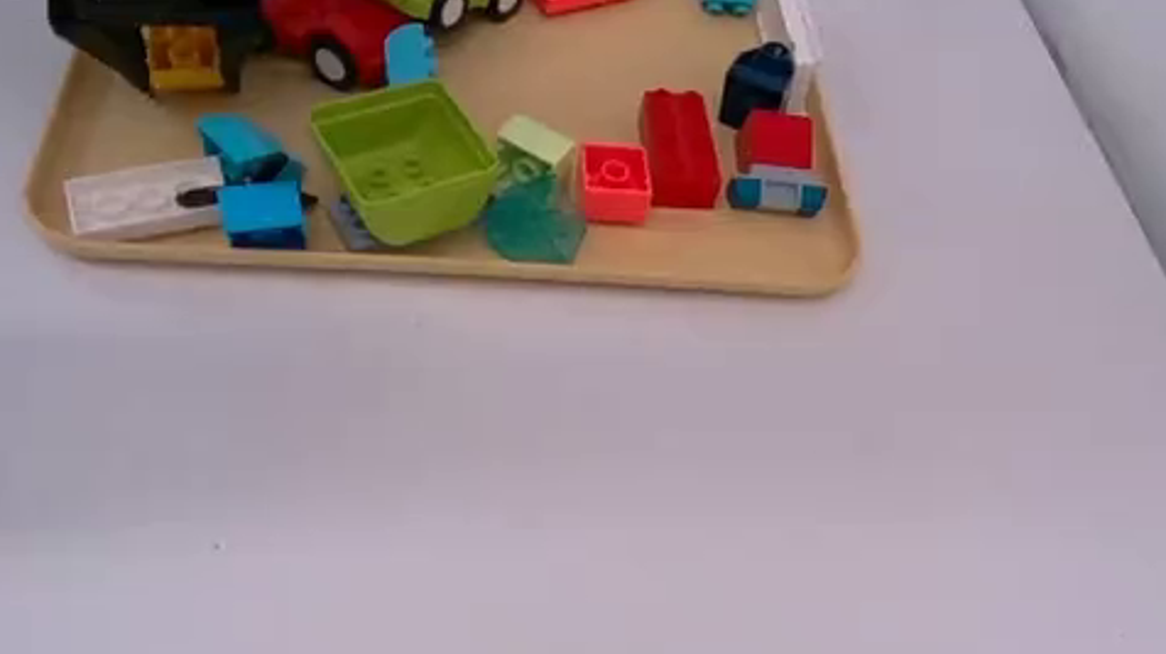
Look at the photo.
The camera sees the tray at a depth of 52.0 cm.
The camera sees the block seen at <677, 126> at a depth of 48.0 cm.
A grasp on the block seen at <677, 126> requires a jaw opening of about 3.4 cm.
